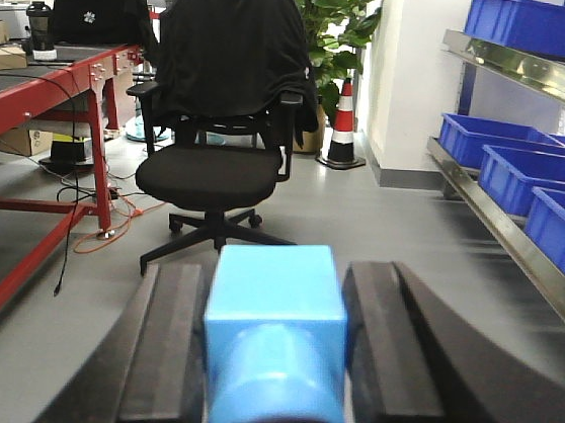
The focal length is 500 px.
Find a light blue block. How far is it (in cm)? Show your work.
Position in the image: (275, 291)
Edge pixels: (205, 333), (346, 333)
Apparent size = 346 - 205 = 141 px
Real size ≈ 2.6 cm
Depth = focal length × real size / apparent size = 500 × 2.6 / 141 = 9.2 cm
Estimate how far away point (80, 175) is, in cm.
269.2
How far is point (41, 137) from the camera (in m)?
2.96
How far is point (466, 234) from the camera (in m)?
2.27
